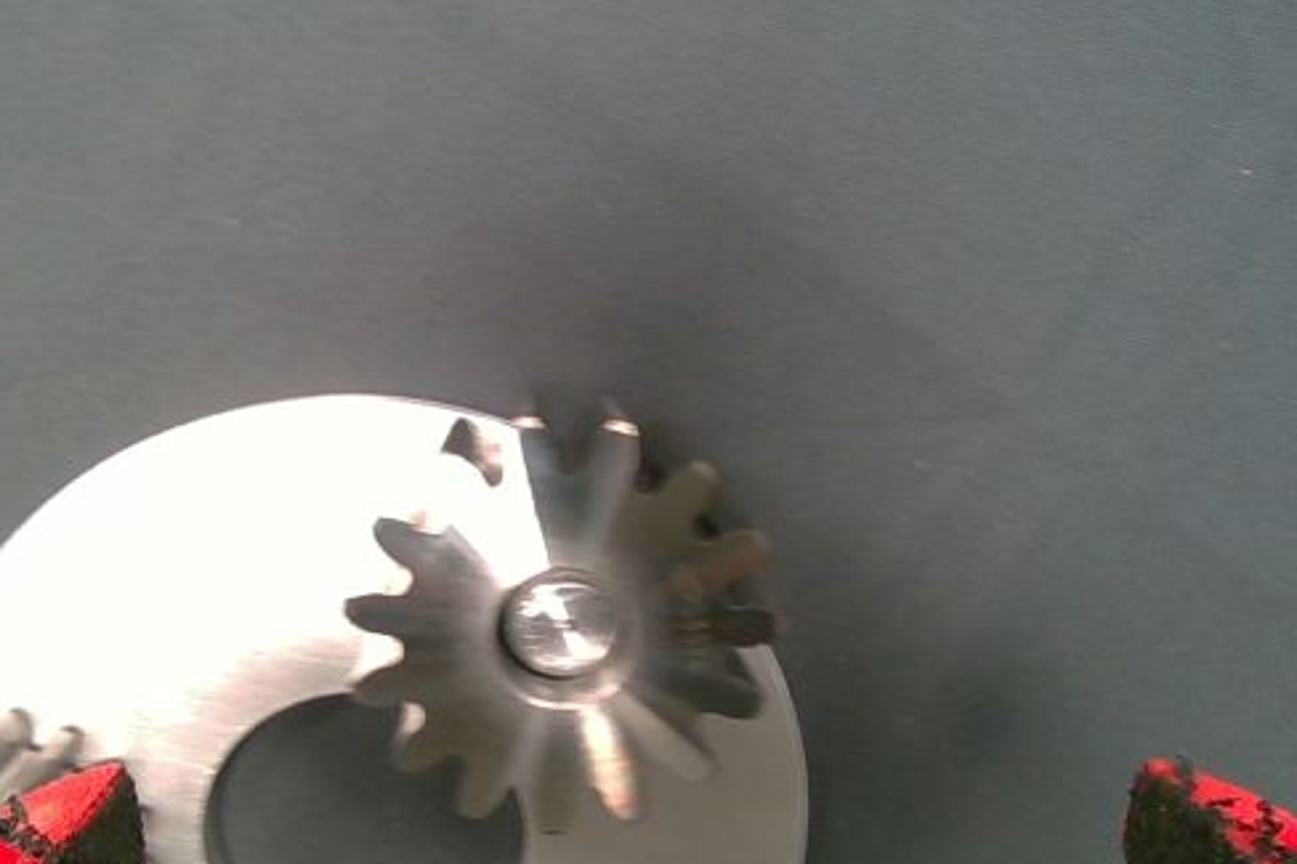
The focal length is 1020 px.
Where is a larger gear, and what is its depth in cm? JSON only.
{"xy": [559, 626], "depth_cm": 11.5}
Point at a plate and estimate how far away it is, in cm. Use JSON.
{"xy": [163, 572], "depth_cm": 14.3}
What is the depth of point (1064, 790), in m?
0.168
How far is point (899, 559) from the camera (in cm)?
15.5
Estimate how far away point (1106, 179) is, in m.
0.141
